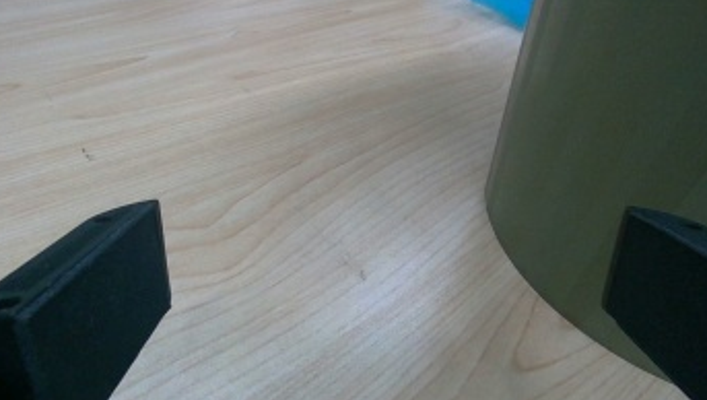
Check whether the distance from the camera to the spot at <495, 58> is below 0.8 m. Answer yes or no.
yes

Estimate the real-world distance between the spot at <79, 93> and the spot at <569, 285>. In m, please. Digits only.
0.265

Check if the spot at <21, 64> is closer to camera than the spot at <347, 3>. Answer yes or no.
yes

